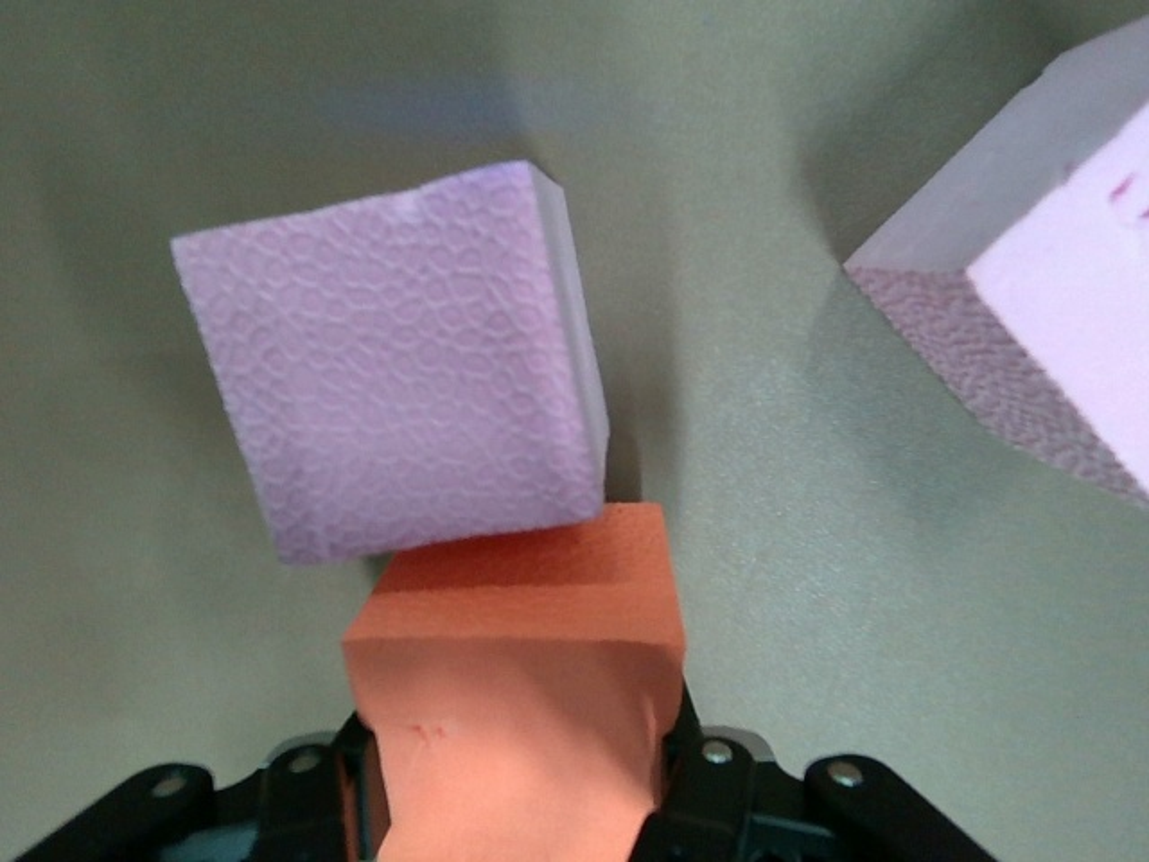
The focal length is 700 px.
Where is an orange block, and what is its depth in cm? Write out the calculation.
Position in the image: (516, 659)
Endpoints: (369, 725), (681, 672)
Size in pixels = √((681 - 369)² + (725 - 672)²) = 316 px
Actual size ≈ 5.6 cm
Depth = focal length × actual size / size in pixels = 700 × 5.6 / 316 = 12.4 cm
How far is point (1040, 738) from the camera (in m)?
0.196
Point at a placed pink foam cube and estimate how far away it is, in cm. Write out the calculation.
Position in the image: (401, 351)
Endpoints: (363, 200), (440, 540)
Size in pixels = √((440 - 363)² + (540 - 200)²) = 349 px
Actual size ≈ 5.8 cm
Depth = focal length × actual size / size in pixels = 700 × 5.8 / 349 = 11.6 cm
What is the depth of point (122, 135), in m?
0.164
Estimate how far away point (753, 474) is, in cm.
17.9
